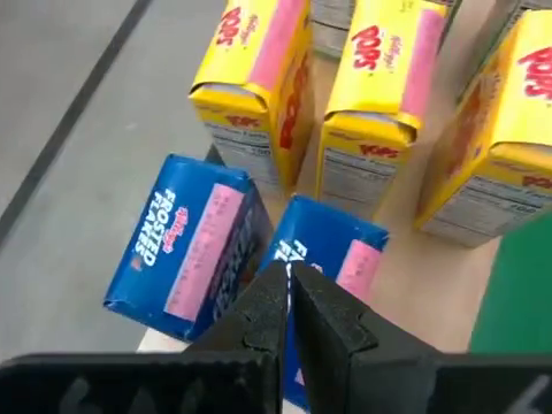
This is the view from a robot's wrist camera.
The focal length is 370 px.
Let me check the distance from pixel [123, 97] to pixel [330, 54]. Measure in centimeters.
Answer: I get 139.4 centimeters.
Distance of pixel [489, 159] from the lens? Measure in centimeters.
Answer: The camera is 15.5 centimeters from pixel [489, 159].
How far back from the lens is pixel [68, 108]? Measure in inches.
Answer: That's 58.5 inches.
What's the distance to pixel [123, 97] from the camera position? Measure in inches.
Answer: Roughly 58.2 inches.
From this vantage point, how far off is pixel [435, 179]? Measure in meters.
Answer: Its depth is about 0.231 meters.
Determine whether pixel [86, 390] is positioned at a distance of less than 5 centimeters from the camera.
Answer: Yes.
